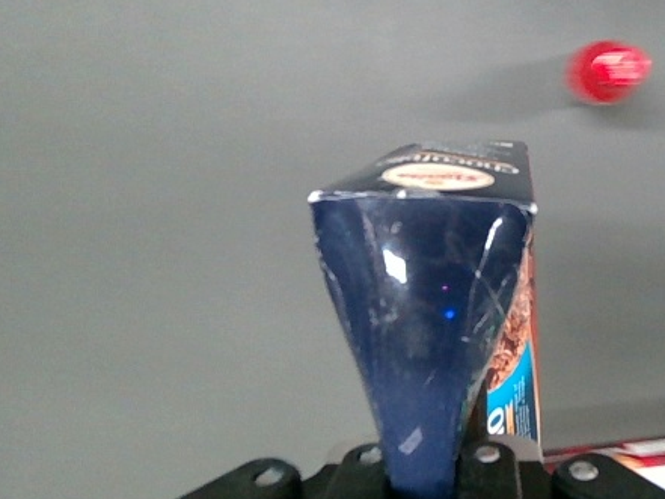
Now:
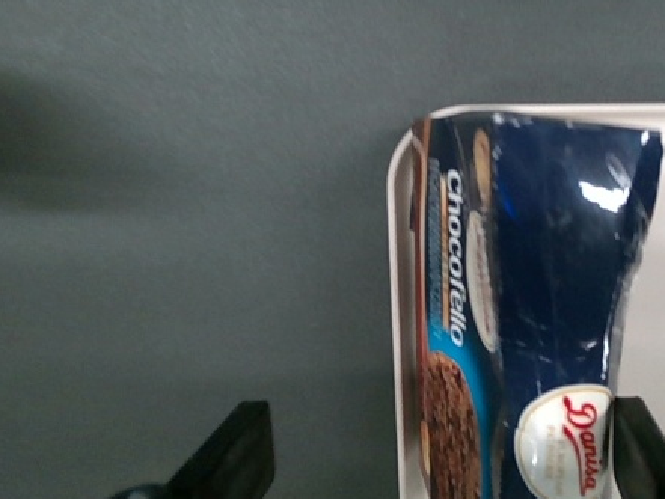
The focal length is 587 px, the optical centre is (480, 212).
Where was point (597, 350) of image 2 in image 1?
moved
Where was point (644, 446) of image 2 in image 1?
on the gripper
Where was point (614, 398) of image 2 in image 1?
on the gripper
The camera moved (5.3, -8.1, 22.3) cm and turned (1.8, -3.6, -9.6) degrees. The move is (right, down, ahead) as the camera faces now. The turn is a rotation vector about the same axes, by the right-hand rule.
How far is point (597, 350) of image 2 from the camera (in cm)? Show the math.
In image 1: it moved, so can't triangulate
Estimated depth ≈ 13.7 cm
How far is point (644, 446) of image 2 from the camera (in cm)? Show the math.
In image 1: it moves with the camera, so can't triangulate
Estimated depth ≈ 12.1 cm
